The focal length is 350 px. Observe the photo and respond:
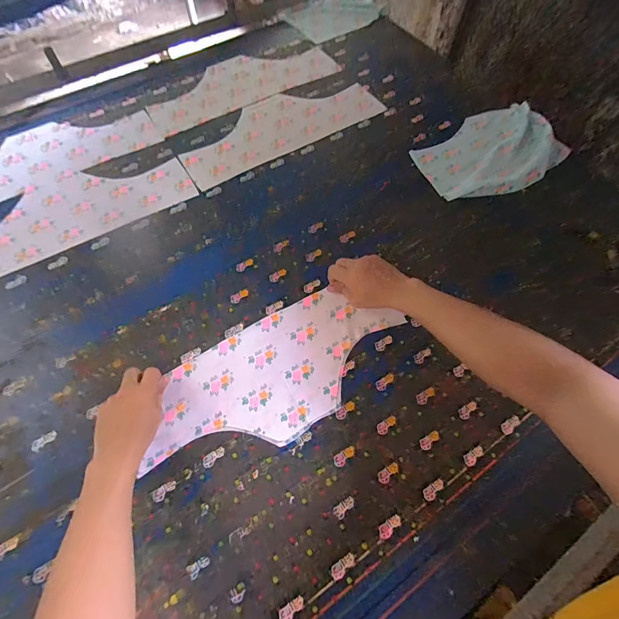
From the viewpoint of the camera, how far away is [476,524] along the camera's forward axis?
1.503ft

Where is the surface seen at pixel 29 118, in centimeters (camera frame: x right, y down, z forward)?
(-64.3, -43.8, 79.2)

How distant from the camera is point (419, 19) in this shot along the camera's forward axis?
1.450m

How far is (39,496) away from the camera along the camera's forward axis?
464mm

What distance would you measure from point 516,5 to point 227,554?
1655 millimetres

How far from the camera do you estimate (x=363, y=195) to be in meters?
0.706

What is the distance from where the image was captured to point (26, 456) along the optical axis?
0.482 metres

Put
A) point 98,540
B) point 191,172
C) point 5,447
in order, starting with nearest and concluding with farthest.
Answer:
point 98,540
point 5,447
point 191,172

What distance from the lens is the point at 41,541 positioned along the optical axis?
17.52 inches

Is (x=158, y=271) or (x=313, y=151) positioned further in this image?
(x=313, y=151)

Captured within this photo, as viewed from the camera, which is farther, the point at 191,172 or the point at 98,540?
the point at 191,172

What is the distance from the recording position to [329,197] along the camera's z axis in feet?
2.309

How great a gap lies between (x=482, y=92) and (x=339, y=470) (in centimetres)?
154.2

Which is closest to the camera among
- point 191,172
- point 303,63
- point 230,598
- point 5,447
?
point 230,598

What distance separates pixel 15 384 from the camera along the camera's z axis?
1.717 feet

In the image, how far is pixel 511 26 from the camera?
1.162m

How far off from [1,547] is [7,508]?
43 mm

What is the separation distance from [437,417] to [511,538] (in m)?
0.170

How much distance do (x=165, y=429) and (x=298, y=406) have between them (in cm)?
19.2

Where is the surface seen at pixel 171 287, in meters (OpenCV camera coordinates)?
(-0.238, -0.039, 0.598)

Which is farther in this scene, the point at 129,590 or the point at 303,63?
the point at 303,63

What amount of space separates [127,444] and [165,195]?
0.475 metres

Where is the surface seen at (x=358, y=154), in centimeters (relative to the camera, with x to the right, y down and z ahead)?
(10.5, -33.4, 74.6)
